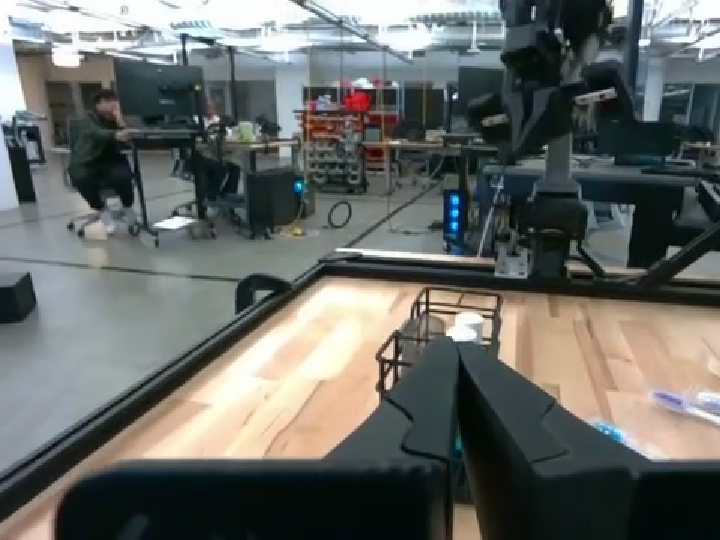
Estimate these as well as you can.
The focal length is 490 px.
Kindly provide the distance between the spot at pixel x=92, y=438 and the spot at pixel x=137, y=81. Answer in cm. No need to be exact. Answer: Approx. 400 centimetres.
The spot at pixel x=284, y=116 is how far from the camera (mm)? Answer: Approx. 5236 millimetres.
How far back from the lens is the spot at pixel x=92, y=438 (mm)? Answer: Approx. 444 millimetres.
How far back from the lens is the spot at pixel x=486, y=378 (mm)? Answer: Approx. 83 millimetres.
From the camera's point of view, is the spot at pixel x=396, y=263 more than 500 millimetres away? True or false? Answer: True.
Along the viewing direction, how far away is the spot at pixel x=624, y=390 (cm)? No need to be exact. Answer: Approx. 50 centimetres.
